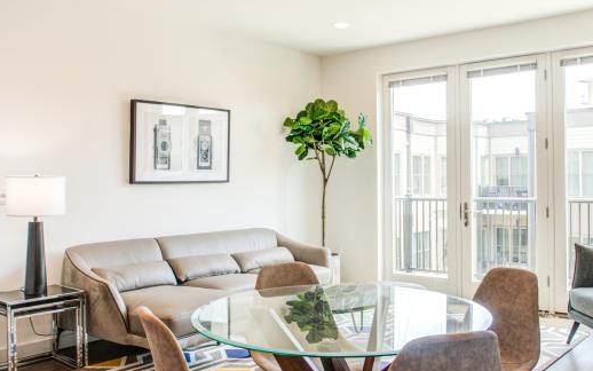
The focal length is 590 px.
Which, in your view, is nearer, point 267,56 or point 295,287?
point 295,287

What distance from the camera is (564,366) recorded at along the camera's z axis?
3720 mm

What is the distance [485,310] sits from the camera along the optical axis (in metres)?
2.52

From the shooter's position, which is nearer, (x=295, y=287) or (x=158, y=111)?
(x=295, y=287)

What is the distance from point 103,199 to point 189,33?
1.66m

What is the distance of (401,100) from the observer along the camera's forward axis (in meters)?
6.15

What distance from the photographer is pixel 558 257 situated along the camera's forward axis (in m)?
5.09

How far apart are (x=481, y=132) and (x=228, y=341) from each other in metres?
4.12

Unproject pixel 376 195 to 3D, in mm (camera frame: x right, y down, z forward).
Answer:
(836, 101, 6130)

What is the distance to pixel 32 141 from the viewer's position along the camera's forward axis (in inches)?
165

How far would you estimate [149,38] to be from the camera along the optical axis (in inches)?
193

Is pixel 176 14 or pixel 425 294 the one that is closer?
pixel 425 294

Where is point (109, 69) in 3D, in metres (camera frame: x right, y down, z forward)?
(-1.46, -0.91, 4.63)

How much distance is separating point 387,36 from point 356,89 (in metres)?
0.81

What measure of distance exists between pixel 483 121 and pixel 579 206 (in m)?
1.16

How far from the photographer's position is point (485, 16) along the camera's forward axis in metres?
4.91

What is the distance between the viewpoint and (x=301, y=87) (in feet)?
20.9

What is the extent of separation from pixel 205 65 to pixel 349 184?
6.63ft

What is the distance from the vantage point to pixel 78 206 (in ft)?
14.6

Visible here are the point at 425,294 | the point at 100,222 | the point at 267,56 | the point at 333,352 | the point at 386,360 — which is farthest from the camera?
the point at 267,56

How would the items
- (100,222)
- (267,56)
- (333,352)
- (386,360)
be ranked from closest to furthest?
(333,352) → (386,360) → (100,222) → (267,56)

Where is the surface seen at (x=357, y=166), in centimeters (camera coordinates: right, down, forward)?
(66, -20, 626)

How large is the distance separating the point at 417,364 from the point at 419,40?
4.68 m
